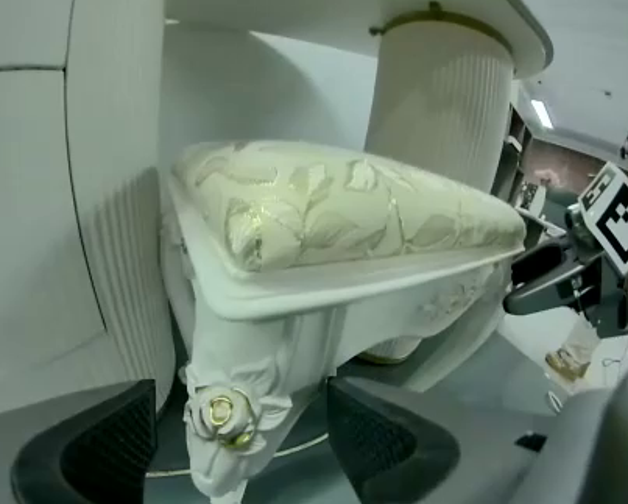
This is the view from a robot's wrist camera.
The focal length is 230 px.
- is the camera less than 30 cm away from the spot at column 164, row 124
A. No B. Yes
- A
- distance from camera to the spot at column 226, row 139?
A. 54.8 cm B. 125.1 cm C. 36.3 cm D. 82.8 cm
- A
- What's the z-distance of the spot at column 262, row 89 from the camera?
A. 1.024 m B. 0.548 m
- B
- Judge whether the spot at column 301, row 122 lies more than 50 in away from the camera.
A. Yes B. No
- B
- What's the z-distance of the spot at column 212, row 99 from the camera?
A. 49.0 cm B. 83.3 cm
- A
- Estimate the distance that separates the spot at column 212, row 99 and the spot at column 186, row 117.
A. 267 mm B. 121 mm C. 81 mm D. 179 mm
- C
